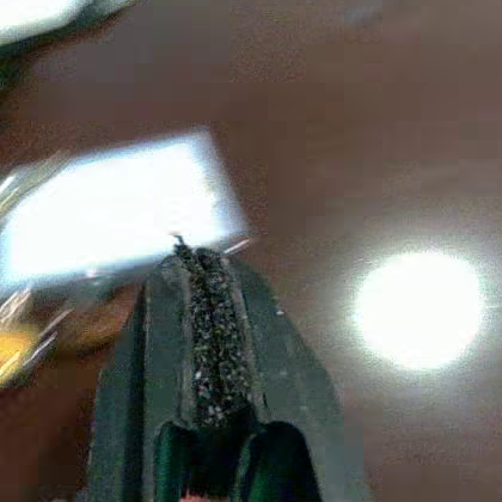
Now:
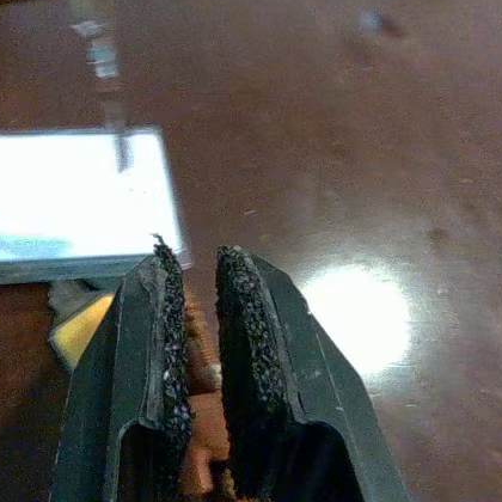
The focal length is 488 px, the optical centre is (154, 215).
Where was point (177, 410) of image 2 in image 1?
on the gripper
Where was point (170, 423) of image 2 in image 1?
on the gripper
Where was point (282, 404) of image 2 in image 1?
on the gripper
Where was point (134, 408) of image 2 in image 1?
on the gripper
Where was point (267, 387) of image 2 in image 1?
on the gripper
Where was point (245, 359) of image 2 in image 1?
on the gripper
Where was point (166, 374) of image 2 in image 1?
on the gripper
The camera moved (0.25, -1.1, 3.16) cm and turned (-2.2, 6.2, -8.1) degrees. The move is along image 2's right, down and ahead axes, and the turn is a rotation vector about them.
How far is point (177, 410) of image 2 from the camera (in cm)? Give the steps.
Same point in image 1: it moves with the camera, so can't triangulate
Depth by eye ≈ 7.1 cm
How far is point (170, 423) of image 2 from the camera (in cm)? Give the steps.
Same point in image 1: it moves with the camera, so can't triangulate
Depth by eye ≈ 6.8 cm
